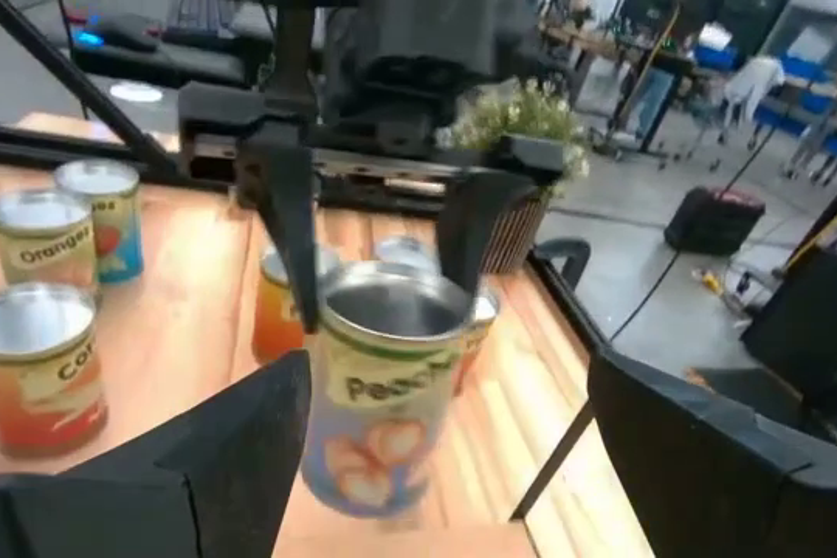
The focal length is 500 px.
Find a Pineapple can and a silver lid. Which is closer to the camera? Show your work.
Pineapple can: at (98, 179), depth ≈ 45.0 cm
Silver lid: at (22, 324), depth ≈ 29.6 cm
Depths: 29.6 < 45.0
Answer: silver lid
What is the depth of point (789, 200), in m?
4.46
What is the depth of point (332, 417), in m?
0.21
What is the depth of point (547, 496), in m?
0.41
